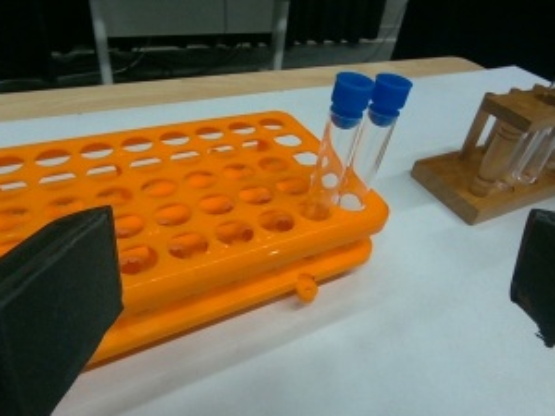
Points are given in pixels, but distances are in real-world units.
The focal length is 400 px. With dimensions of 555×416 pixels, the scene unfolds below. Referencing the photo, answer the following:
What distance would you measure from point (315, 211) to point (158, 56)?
2.09 meters

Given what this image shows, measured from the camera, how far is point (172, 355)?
0.621 ft

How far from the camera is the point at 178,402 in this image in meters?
0.17

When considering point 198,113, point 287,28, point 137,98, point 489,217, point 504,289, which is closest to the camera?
point 504,289

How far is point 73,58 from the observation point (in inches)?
76.96

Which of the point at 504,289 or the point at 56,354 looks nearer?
the point at 56,354

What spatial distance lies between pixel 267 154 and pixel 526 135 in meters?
0.17

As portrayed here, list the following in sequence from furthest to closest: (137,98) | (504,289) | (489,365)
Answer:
1. (137,98)
2. (504,289)
3. (489,365)

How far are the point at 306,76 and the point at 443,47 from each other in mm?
1020

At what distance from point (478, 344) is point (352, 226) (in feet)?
0.31

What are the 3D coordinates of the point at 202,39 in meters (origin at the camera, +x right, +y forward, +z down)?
(-0.403, 2.154, -0.905)

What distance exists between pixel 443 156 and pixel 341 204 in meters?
0.17

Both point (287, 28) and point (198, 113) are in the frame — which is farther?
point (287, 28)

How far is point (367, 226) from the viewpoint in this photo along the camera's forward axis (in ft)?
0.69

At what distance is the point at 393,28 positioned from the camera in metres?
2.67

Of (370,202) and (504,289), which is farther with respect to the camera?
(504,289)

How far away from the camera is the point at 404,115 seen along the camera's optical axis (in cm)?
42.1

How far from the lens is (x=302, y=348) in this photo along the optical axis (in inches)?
7.89

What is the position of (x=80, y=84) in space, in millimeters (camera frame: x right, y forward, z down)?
(-869, 1763, -547)

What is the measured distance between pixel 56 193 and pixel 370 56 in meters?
2.53

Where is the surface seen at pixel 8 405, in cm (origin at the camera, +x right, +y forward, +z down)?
(-3.8, 5.6, 2.8)

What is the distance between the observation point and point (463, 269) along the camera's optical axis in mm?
258

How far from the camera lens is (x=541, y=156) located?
306 mm
